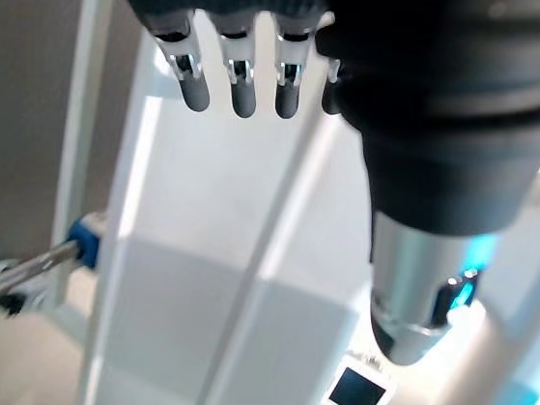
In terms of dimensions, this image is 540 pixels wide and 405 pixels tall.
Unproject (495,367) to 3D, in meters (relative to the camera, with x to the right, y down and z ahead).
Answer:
(0.149, 0.109, 0.194)

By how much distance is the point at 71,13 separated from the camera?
2.199 feet

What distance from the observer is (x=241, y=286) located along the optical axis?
0.804ft

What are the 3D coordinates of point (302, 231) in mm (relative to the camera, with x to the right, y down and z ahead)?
(24, 21, 219)

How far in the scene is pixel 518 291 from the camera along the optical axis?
0.600 feet

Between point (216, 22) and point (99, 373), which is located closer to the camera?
point (216, 22)

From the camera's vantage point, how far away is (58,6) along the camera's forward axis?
2.111ft

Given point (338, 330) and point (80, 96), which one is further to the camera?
point (80, 96)

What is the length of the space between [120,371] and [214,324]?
141mm

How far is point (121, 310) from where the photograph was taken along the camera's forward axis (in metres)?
0.301

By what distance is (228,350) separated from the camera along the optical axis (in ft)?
0.853

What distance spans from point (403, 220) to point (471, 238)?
0.54 inches

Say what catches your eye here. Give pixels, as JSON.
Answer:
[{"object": "white bed panel", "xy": [211, 253]}]

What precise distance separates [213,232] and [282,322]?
9.1 cm

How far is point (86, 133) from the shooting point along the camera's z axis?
2.042 ft

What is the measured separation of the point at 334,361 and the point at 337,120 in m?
0.179

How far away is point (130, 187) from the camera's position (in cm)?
26.1
